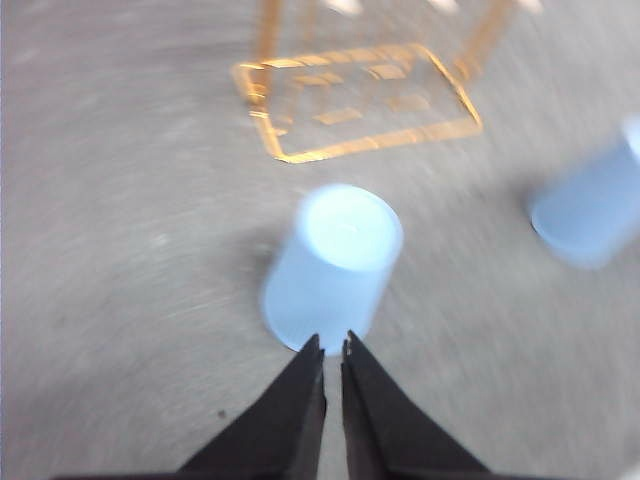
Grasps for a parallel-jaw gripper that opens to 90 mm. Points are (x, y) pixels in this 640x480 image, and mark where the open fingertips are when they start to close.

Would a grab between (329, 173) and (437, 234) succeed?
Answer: No

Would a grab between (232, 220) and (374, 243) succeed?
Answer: No

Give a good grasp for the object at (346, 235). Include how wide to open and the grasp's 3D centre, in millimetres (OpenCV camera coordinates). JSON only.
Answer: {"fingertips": [[264, 242], [406, 262]], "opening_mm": 89, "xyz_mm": [3, 8, 279]}

